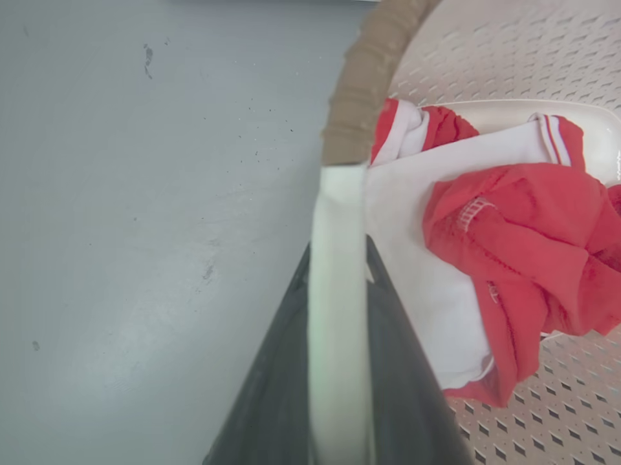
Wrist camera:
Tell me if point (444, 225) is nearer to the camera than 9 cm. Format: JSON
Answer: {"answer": false}
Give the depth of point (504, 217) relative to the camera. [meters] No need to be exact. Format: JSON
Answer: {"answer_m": 0.15}
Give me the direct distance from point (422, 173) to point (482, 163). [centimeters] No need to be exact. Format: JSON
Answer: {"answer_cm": 4}
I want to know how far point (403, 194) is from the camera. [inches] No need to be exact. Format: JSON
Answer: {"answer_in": 7}
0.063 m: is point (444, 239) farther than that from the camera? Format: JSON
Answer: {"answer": true}
